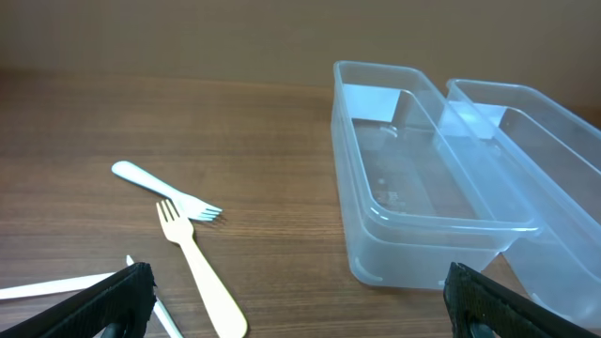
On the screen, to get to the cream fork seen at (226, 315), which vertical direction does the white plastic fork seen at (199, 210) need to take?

down

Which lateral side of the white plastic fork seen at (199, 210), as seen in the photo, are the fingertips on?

right

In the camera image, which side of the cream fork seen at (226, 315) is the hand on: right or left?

right

